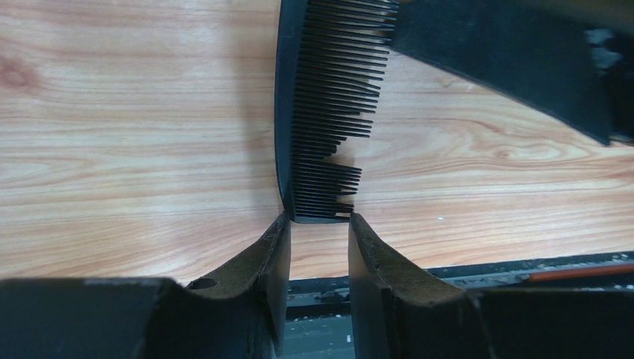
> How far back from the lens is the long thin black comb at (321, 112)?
12.1 cm.
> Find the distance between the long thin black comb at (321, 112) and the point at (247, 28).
3.8 cm.
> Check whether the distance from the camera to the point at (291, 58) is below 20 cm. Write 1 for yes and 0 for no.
1
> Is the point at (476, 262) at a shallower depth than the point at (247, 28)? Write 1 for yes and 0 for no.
0
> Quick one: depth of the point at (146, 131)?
11.9 cm.
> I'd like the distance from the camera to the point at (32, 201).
13.1 cm.
